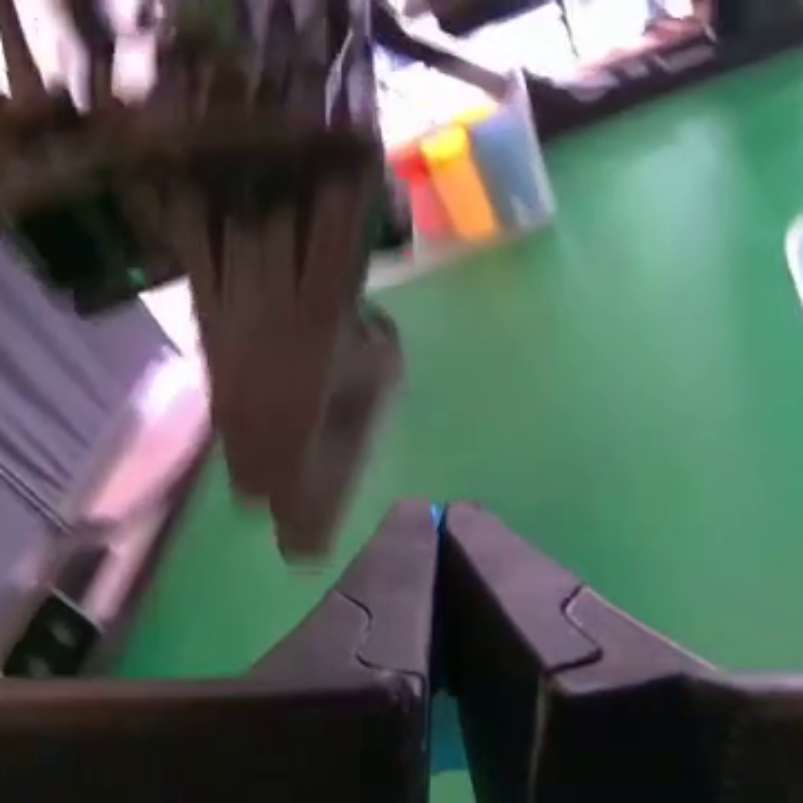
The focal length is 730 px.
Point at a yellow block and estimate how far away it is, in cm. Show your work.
Position in the image: (444, 148)
Endpoints: (441, 132), (477, 238)
Size in the image = √((477 - 441)² + (238 - 132)²) = 112 px
True size ≈ 6.8 cm
Depth = focal length · true size / size in the image = 730 · 6.8 / 112 = 44.3 cm
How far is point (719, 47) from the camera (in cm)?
49.2
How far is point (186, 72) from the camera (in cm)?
14.1
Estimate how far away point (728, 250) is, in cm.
34.9
